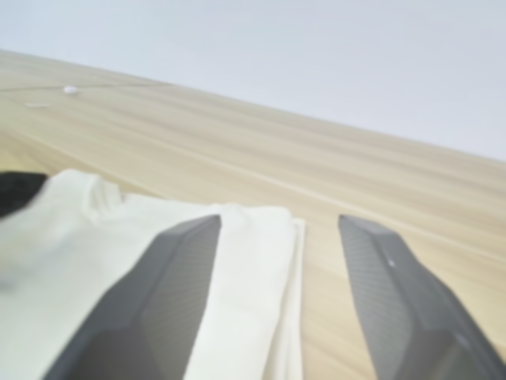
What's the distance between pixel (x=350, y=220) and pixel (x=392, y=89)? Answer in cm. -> 54.2 centimeters
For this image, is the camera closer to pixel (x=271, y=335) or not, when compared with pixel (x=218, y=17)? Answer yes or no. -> yes
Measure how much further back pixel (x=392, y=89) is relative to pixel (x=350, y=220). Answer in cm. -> 41.5 centimeters
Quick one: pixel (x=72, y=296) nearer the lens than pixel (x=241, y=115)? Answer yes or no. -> yes
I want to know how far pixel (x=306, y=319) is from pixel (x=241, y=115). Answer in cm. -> 49.6 centimeters
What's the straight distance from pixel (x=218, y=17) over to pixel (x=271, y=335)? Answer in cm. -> 68.7 centimeters
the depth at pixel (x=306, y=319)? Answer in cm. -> 16.9 centimeters
